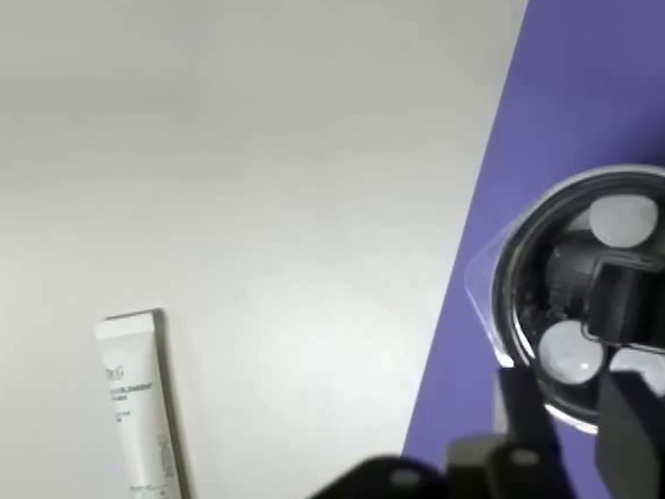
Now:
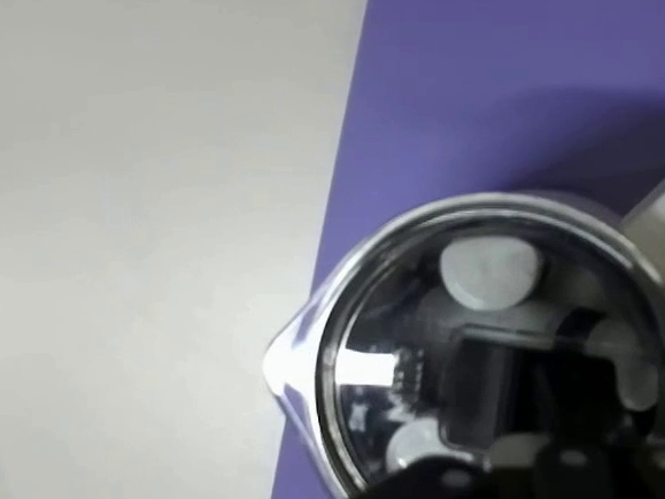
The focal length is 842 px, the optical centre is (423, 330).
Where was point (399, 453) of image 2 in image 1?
[550, 342]
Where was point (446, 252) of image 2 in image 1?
[593, 205]
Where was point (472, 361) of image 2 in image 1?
[609, 279]
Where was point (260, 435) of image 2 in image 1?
[409, 356]
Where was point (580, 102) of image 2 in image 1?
out of view
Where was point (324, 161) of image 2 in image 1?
[479, 148]
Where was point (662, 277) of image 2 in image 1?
out of view
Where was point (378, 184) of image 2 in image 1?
[521, 167]
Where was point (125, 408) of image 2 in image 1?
[303, 333]
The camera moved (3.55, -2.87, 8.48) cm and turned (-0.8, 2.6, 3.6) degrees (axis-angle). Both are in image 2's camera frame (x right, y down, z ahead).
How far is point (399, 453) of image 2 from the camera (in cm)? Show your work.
Same point in image 1: (550, 342)
Lens distortion: small
Corrected for the turn = (550, 342) rotated by (0.8, -2.6, -3.6) degrees = (511, 323)
Shift in y = 323 - 453 = -130 px
Pixels from centre = 323 - 330 = -7 px
Depth = (focal length * move down - pixels from centre * move ahead) / shift = (842 * (-2.87) - (-7) * 8.48) / (-130) = (-2416.54 - (-59.36)) / (-130) = -2357.18 / (-130) = 18.1 cm
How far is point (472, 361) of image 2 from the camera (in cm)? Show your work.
Same point in image 1: (609, 279)
Lens distortion: small
Corrected for the turn = (609, 279) rotated by (0.8, -2.6, -3.6) degrees = (566, 257)
Shift in y = 257 - 361 = -104 px
Pixels from centre = 257 - 330 = -73 px
Depth = (focal length * move down - pixels from centre * move ahead) / shift = (842 * (-2.87) - (-73) * 8.48) / (-104) = (-2416.54 - (-619.04)) / (-104) = -1797.5 / (-104) = 17.3 cm
